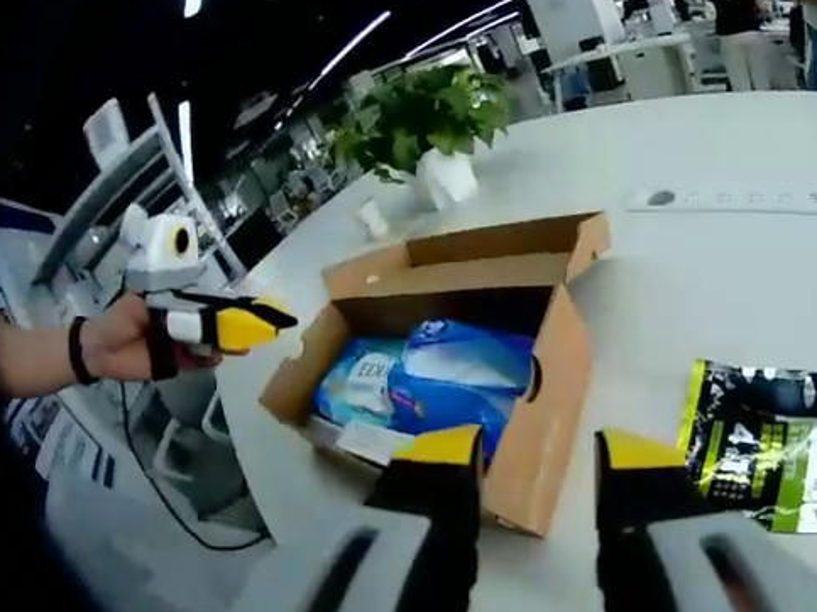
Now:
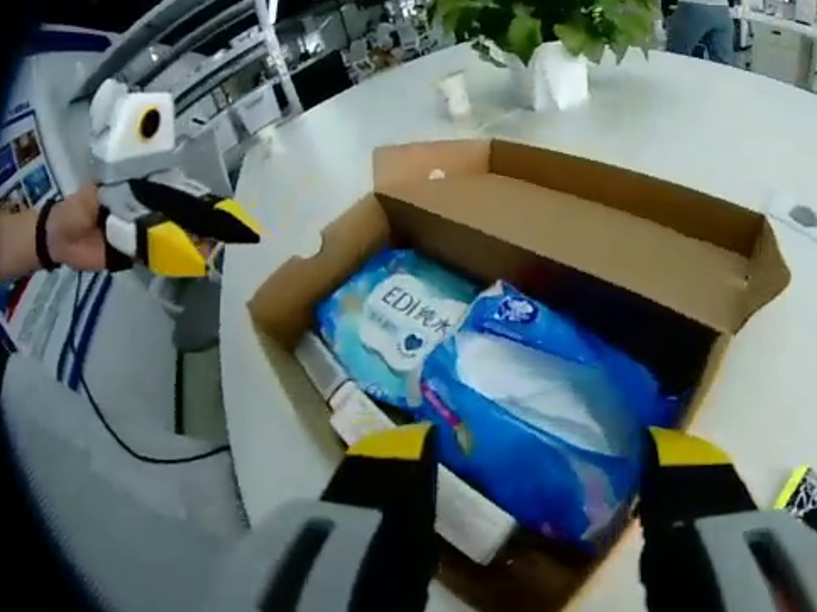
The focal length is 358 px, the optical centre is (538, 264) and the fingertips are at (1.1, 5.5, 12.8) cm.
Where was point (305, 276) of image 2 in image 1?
[298, 371]
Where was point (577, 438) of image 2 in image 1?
[489, 384]
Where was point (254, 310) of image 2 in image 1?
[267, 401]
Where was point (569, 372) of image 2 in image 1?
[474, 349]
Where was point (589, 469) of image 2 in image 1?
[503, 401]
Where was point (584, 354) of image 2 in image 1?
[480, 335]
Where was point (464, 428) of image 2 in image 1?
[418, 404]
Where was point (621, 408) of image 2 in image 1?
[509, 356]
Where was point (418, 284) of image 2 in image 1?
[380, 356]
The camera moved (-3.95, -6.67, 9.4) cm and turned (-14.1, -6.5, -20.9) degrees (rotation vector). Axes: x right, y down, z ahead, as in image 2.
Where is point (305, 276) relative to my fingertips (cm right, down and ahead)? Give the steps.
Same point in image 1: (298, 371)
Lens distortion: large, but it mostly cancels out here
With the camera's turn undone = (298, 371) rotated by (14.1, 6.5, 20.9) degrees = (350, 201)
Shift in y = 201 - 276 = -75 px
Pixels from centre = 201 - 264 = -63 px
Depth = (focal length * move down - pixels from centre * move ahead) / shift = (358 * (-6.67) - (-63) * 9.4) / (-75) = (-2387.86 - (-592.2)) / (-75) = -1795.66 / (-75) = 23.9 cm
Right of the camera ~ -18.4 cm
Down from the camera ~ 0.9 cm
Offset = (right, down, depth) - fingertips = (-18.4, 0.9, 23.9) - (1.1, 5.5, 12.8) = (-19.5, -4.6, 11.1) cm
Is that point where the fingertips would close? no
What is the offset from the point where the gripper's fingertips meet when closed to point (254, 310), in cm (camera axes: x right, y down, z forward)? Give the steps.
Same point in image 1: (267, 401)
Lens distortion: large, but it mostly cancels out here
With the camera's turn undone = (267, 401) rotated by (14.1, 6.5, 20.9) degrees = (320, 216)
Shift in y = 216 - 310 = -94 px
Pixels from centre = 216 - 264 = -48 px
Depth = (focal length * move down - pixels from centre * move ahead) / shift = (358 * (-6.67) - (-48) * 9.4) / (-94) = (-2387.86 - (-451.2)) / (-94) = -1936.66 / (-94) = 20.6 cm
Right of the camera ~ -21.5 cm
Down from the camera ~ 3.5 cm
Offset = (right, down, depth) - fingertips = (-21.5, 3.5, 20.6) - (1.1, 5.5, 12.8) = (-22.6, -2.0, 7.8) cm
Is that point where the fingertips would close? no
